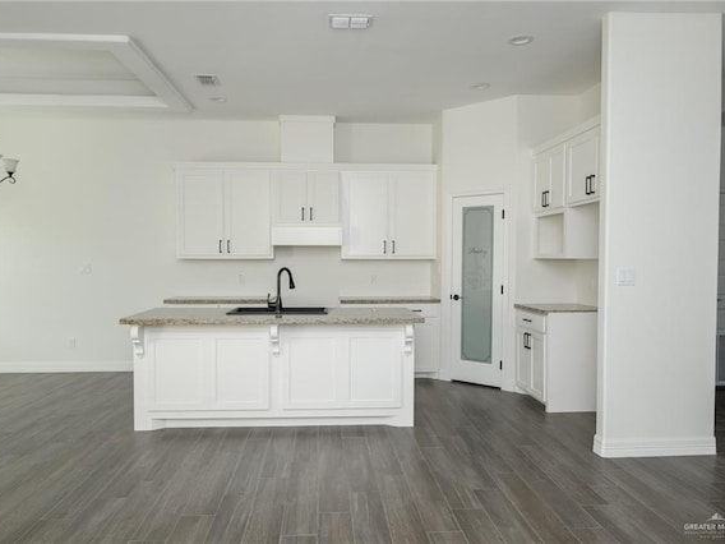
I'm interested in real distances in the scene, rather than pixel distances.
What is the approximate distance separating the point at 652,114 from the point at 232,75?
11.0 feet

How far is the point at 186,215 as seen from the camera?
5.84 metres

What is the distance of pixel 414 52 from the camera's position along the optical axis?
414cm

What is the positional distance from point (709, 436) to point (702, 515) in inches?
42.4

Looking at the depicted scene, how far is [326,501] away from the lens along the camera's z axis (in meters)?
2.85

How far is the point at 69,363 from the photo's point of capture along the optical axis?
19.9 feet

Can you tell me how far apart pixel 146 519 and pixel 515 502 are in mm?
1939

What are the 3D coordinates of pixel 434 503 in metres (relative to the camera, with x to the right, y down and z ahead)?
(0.39, 1.25, 2.83)

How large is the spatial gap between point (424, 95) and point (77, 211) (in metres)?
4.20

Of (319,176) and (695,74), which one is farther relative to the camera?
(319,176)

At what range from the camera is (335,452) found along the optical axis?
3.56 m

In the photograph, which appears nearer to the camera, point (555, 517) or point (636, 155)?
point (555, 517)

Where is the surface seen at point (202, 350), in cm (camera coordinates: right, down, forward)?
(-123, 60, 397)

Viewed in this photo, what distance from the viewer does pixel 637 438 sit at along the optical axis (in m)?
3.56

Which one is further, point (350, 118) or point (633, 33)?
point (350, 118)

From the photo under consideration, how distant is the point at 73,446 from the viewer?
3.66 m

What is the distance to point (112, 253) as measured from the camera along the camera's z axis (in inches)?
241

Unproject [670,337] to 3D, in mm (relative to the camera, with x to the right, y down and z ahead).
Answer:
(2062, 440, 3563)

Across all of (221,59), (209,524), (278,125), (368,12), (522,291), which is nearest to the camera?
(209,524)

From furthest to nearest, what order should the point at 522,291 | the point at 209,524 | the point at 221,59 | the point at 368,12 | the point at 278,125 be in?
the point at 278,125 → the point at 522,291 → the point at 221,59 → the point at 368,12 → the point at 209,524

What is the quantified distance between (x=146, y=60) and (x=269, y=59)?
97cm

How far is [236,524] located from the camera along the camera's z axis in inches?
102

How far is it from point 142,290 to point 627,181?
5.17 m
